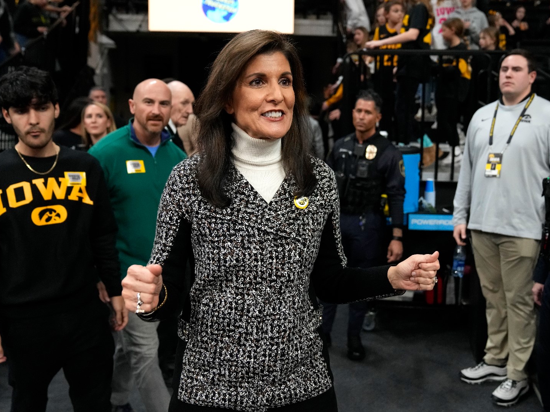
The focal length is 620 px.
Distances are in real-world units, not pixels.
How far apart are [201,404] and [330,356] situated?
3284 millimetres

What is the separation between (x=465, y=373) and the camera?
440cm

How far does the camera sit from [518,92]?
4069mm

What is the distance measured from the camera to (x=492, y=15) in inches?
358

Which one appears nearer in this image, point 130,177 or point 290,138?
point 290,138

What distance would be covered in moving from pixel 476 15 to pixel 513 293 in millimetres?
4590

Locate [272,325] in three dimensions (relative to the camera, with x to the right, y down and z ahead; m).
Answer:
(-0.01, 0.32, 1.67)

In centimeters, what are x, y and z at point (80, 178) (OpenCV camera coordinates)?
(-91, -13, 296)

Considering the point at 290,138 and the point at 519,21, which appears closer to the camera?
the point at 290,138

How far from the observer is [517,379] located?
4062mm

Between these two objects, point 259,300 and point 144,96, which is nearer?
point 259,300

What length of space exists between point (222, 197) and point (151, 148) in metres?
2.08

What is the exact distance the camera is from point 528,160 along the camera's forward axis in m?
4.00

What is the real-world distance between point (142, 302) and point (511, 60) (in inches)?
133

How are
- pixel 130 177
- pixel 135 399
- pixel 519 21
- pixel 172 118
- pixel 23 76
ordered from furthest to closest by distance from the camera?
1. pixel 519 21
2. pixel 172 118
3. pixel 135 399
4. pixel 130 177
5. pixel 23 76

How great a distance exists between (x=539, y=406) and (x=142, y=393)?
2.53 m

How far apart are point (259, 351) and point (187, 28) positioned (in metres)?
6.54

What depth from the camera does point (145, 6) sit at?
47.5 feet

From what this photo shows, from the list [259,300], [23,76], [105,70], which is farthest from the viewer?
[105,70]

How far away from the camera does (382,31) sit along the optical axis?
742 centimetres

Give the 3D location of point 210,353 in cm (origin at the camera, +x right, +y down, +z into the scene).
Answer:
(-17, 40, 169)

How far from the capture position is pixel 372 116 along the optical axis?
496cm

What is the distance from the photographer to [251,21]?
7.21m
